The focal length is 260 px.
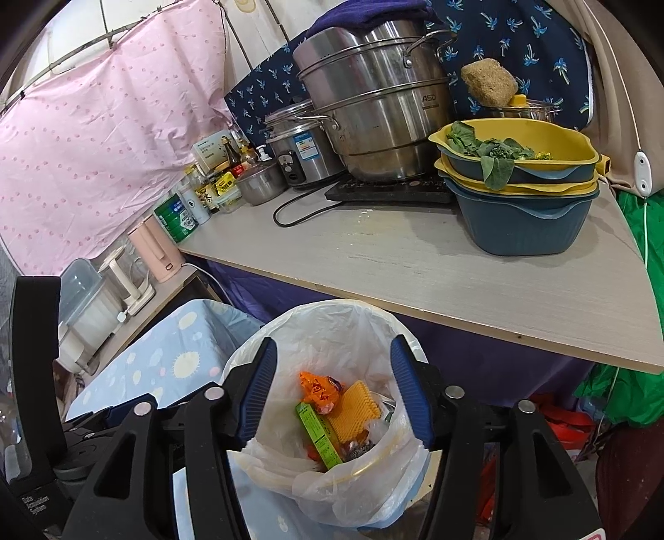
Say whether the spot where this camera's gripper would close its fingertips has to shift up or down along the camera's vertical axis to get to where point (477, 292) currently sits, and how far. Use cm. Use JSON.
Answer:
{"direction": "up", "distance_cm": 2.2}

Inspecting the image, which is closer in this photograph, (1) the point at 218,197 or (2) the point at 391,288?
(2) the point at 391,288

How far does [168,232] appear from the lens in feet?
2.89

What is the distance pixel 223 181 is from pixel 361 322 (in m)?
0.96

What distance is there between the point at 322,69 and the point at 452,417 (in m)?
0.48

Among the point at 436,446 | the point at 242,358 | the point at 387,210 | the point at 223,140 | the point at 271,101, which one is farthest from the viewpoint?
the point at 223,140

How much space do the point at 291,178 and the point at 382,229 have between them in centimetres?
40.9

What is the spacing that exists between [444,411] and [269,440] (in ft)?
1.04

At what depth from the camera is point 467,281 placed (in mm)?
275

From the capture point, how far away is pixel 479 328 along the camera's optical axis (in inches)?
9.02

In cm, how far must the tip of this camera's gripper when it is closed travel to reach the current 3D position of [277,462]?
19.4

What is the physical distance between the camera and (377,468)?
7.00 inches

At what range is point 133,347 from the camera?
485 mm

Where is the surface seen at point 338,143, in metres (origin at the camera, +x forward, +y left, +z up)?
(0.434, -0.009, 0.253)

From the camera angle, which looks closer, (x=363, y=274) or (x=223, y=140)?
(x=363, y=274)

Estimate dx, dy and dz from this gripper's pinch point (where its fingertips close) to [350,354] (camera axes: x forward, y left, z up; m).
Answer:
(0.272, -0.026, -0.083)

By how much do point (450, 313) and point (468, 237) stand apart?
0.14 meters

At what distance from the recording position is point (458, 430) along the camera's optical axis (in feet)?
0.20

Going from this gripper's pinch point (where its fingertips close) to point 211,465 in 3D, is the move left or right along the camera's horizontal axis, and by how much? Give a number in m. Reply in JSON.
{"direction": "left", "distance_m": 0.033}

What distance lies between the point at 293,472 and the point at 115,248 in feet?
3.64

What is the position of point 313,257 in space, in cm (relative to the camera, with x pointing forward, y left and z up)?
(43.1, 3.3, 3.7)

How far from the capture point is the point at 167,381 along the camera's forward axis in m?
0.37

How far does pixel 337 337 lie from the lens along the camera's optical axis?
387 millimetres

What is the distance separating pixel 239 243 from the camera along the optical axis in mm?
620

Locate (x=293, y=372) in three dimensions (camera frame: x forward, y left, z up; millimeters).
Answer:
(402, 66, -153)

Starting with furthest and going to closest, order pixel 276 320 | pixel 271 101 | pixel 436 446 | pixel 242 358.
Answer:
pixel 271 101, pixel 276 320, pixel 242 358, pixel 436 446
